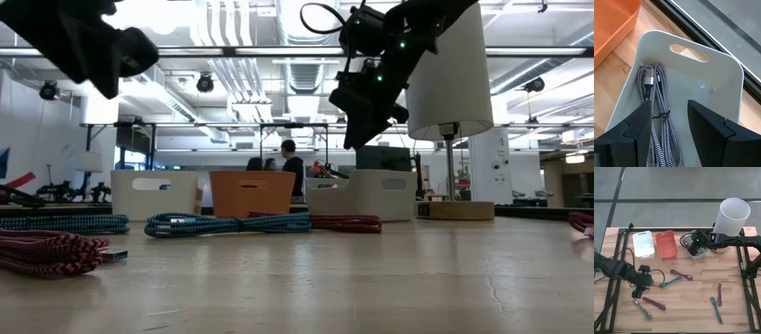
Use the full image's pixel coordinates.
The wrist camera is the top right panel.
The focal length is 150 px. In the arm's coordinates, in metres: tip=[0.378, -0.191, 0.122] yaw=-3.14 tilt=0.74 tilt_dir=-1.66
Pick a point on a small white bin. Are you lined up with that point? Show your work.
Small white bin: pixel (714, 88)
Where the gripper would land if it went straight down: (659, 125)
Offset right in the picture ≈ 0.088 m
Offset up in the picture ≈ 0.057 m
Picture right, in the arm's axes = (cos(yaw), sin(yaw)) = (cos(-3.14), sin(-3.14)) = (-1.000, -0.002)
Picture up, in the arm's axes = (-sin(yaw), cos(yaw)) = (0.002, -1.000)
Move = offset right × picture right + offset up × picture up = 0.088 × (-1.000, -0.002) + 0.057 × (0.002, -1.000) = (-0.088, -0.057) m
Goal = tip + move = (0.378, -0.191) + (-0.088, -0.057) = (0.290, -0.248) m
Distance to move = √((-0.088)² + (-0.057)²) = 0.105 m
Lined up (within 0.02 m)? 0.105 ≥ 0.02, so no
